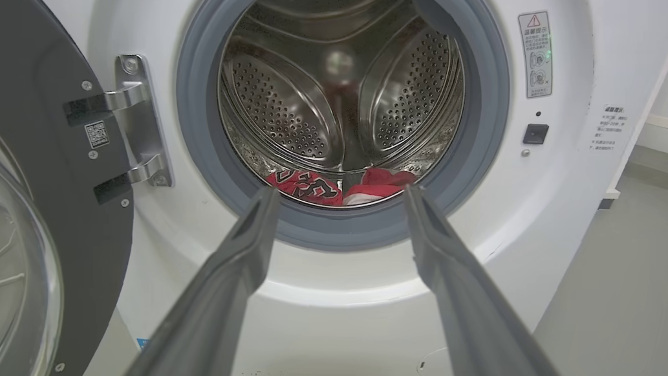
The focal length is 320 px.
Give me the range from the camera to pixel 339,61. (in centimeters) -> 66.7 cm
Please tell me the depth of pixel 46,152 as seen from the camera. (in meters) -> 0.242 m
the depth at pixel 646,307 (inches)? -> 28.0 in
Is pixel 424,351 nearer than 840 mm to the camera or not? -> yes
